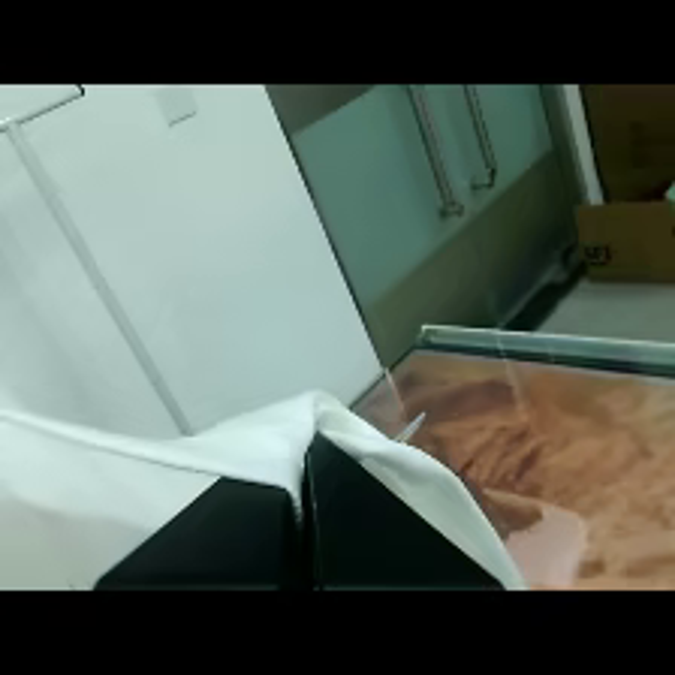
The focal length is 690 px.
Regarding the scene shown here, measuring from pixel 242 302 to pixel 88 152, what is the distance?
1.235 feet

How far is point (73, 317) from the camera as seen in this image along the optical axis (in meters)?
1.088

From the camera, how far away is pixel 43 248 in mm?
1046

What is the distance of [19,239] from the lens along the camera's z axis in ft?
3.359

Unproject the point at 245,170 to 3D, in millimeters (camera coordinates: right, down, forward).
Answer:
(-87, -373, 1257)

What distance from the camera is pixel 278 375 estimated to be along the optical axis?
1.366 metres

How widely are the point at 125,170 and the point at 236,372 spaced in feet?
1.343

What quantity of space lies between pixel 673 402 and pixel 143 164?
0.925m

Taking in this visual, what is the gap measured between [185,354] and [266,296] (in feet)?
0.680

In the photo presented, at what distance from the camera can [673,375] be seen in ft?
3.741

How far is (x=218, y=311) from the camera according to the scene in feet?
4.126

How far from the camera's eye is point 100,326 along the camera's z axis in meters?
1.119

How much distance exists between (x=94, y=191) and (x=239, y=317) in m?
0.347

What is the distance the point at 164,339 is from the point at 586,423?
0.716 meters

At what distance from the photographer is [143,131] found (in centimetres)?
112.2

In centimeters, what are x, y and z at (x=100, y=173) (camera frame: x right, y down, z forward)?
(-30.2, -31.7, 108.6)

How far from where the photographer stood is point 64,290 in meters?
1.075

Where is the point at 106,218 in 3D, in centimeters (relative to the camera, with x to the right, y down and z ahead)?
(-29.6, -24.9, 110.1)
